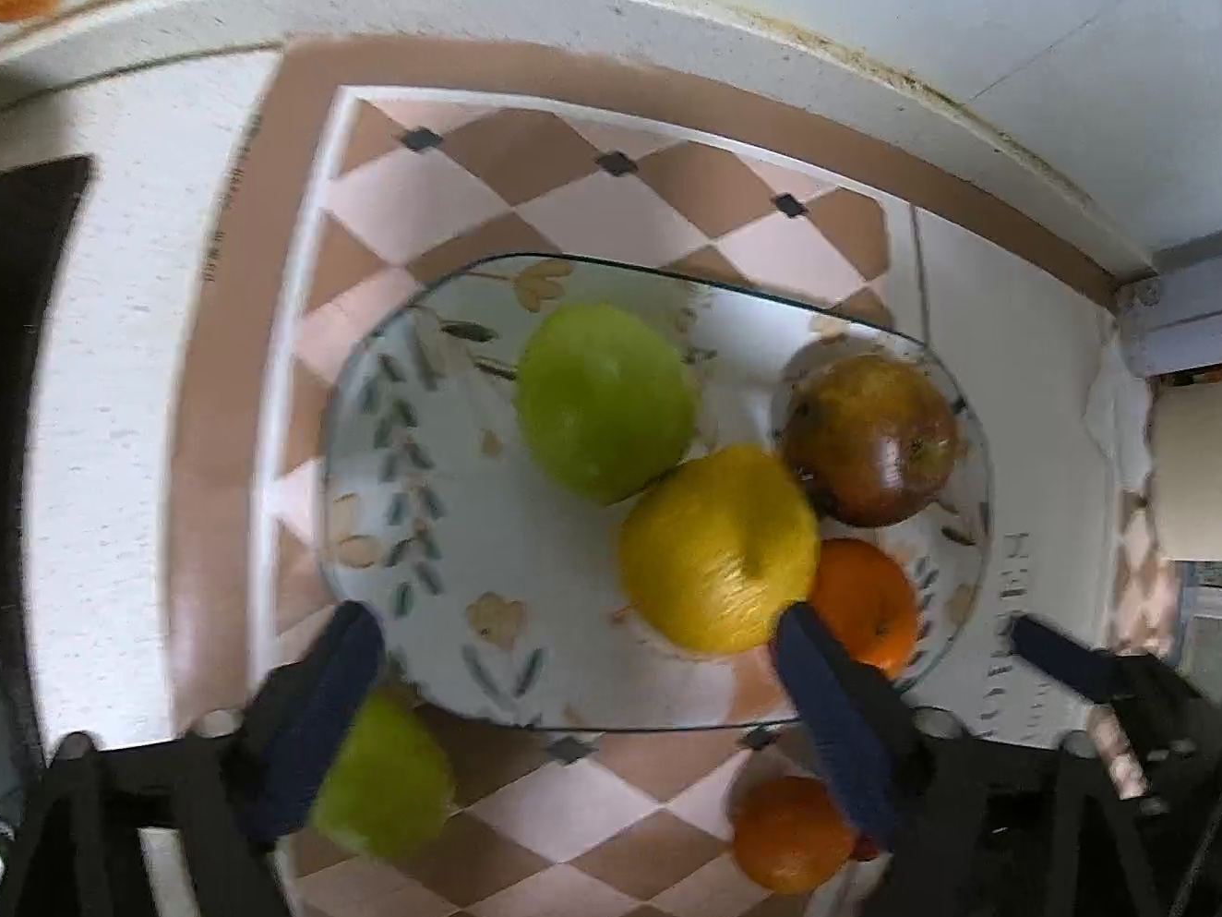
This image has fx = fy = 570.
Question: Estimate depth: the green fruit.
(1) 69mm (2) 144mm (3) 100mm
Answer: 2

Question: Estimate depth: the green apple near (602, 399).
(1) 374mm (2) 154mm (3) 99mm (4) 240mm
Answer: 2

Question: Estimate depth: the yellow lemon.
(1) 75mm (2) 38mm (3) 289mm (4) 147mm
Answer: 4

Question: Estimate depth: the red apple near (869, 436).
(1) 109mm (2) 162mm
Answer: 2

Question: Estimate depth: the orange.
(1) 302mm (2) 165mm
Answer: 2

Question: Could you tell me the width of the green apple near (602, 399)?
(1) 79mm (2) 57mm
Answer: 2

Question: In the actual world, the red apple near (869, 436) is how far from the yellow lemon near (718, 548)?
(1) 133mm (2) 65mm
Answer: 2

